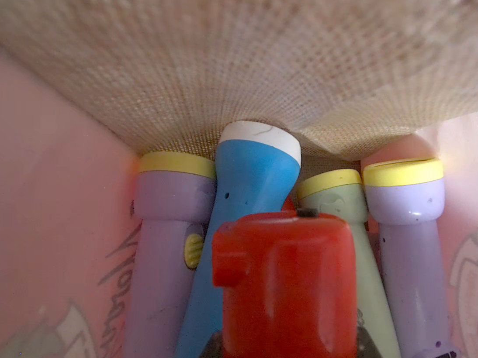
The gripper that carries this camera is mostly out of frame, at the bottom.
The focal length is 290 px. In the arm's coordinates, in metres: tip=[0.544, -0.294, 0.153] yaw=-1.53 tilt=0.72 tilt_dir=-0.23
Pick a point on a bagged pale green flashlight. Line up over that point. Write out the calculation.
Bagged pale green flashlight: pixel (375, 288)
Spot straight below the gripper: (283, 350)
Gap right in the picture ≈ 0.070 m
Gap up in the picture ≈ 0.010 m
Picture right, in the arm's axes = (cos(yaw), sin(yaw)) = (cos(-1.53), sin(-1.53)) = (0.041, -0.999)
Picture up, in the arm's axes = (-sin(yaw), cos(yaw)) = (0.999, 0.041)
Move = gap right × picture right + gap up × picture up = 0.070 × (0.041, -0.999) + 0.010 × (0.999, 0.041) = (0.013, -0.070) m
New position = tip + move = (0.544, -0.294) + (0.013, -0.070) = (0.557, -0.364) m
Distance to move = √(0.013² + (-0.070)²) = 0.071 m
Already lined up (within 0.02 m)? 0.071 ≥ 0.02, so no
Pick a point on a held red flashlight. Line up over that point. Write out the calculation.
Held red flashlight: pixel (283, 295)
Spot straight below the gripper: (283, 350)
Gap right in the picture ≈ -0.008 m
Gap up in the picture ≈ 0.020 m
Picture right, in the arm's axes = (cos(yaw), sin(yaw)) = (cos(-1.53), sin(-1.53)) = (0.041, -0.999)
Picture up, in the arm's axes = (-sin(yaw), cos(yaw)) = (0.999, 0.041)
Move = gap right × picture right + gap up × picture up = -0.008 × (0.041, -0.999) + 0.020 × (0.999, 0.041) = (0.020, 0.009) m
New position = tip + move = (0.544, -0.294) + (0.020, 0.009) = (0.564, -0.285) m
Distance to move = √(0.020² + 0.009²) = 0.022 m
Already lined up (within 0.02 m)? 0.022 ≥ 0.02, so no
